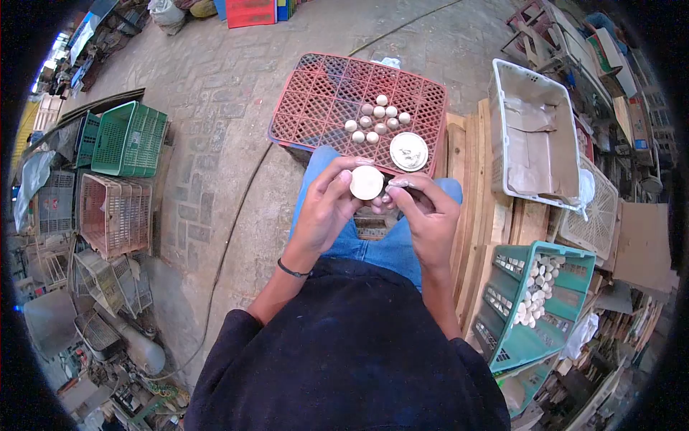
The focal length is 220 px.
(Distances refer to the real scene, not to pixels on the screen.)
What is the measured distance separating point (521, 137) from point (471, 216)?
38.9 cm

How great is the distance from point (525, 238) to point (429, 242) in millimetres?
688

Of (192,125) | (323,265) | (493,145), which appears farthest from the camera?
(192,125)

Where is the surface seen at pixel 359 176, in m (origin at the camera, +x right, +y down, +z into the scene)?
(0.013, -0.048, 0.246)

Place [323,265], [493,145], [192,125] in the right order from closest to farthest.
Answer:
1. [323,265]
2. [493,145]
3. [192,125]

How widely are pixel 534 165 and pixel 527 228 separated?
0.238m

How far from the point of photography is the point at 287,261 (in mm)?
286

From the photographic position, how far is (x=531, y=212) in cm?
61.1

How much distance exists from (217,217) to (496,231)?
1.313 metres

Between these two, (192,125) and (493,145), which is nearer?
(493,145)

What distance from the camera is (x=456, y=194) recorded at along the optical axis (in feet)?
1.745

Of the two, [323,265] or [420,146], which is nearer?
[323,265]

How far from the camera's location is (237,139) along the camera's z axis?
1.029m

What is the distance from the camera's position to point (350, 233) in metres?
0.530

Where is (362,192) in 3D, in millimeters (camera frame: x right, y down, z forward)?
(17, -31, 251)

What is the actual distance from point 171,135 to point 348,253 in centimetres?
141.4

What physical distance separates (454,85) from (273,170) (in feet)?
3.586

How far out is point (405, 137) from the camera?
66.1 centimetres

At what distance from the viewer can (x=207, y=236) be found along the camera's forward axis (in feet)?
3.587

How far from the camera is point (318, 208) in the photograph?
0.802 ft

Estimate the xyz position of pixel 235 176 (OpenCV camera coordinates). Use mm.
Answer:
(-592, -228, 1046)

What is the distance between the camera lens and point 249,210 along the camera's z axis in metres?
1.053
